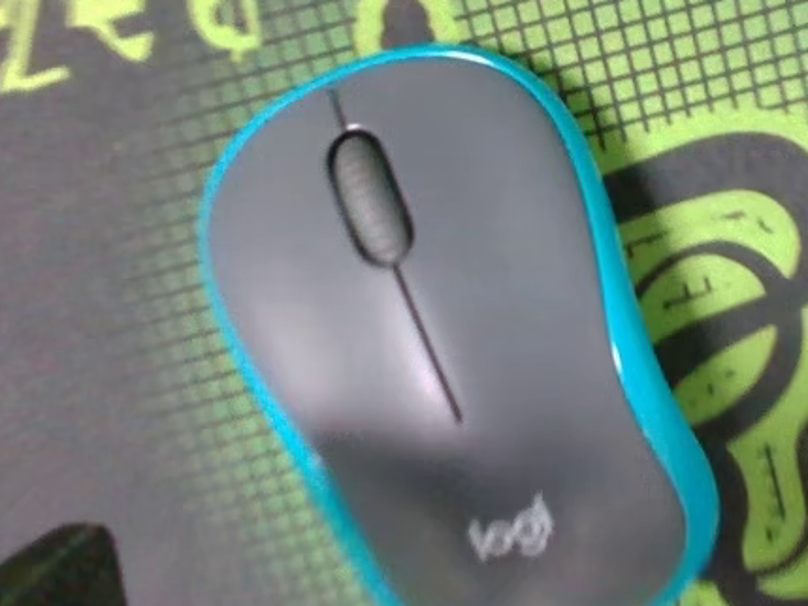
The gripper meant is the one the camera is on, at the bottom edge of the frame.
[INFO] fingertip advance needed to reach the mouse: 0.024 metres
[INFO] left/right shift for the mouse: left 0.016 metres
